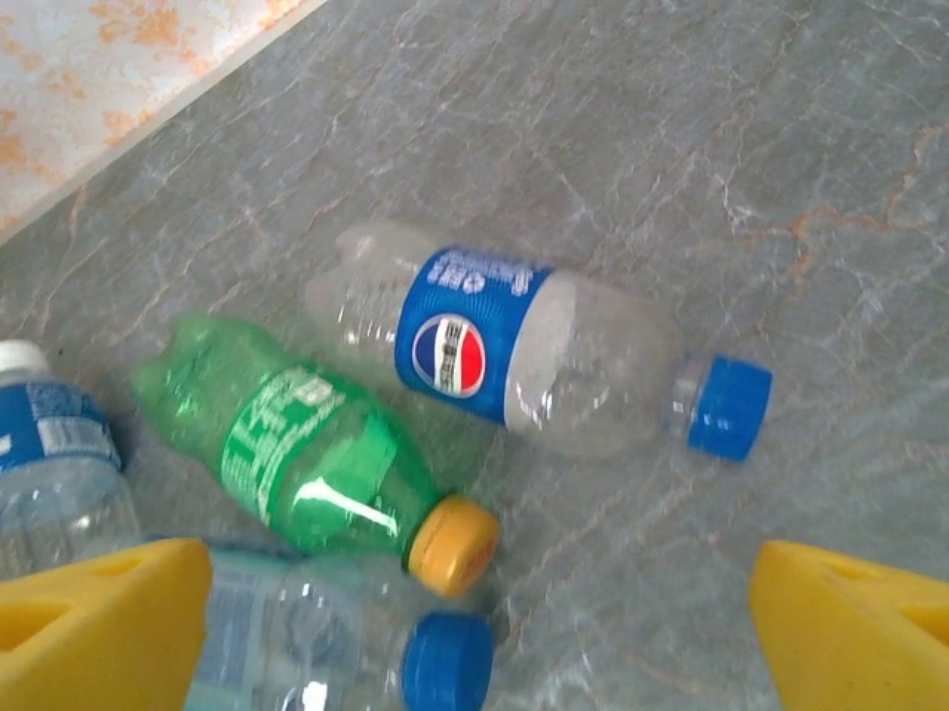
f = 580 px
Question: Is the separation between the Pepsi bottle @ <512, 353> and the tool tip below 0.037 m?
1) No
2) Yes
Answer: 1

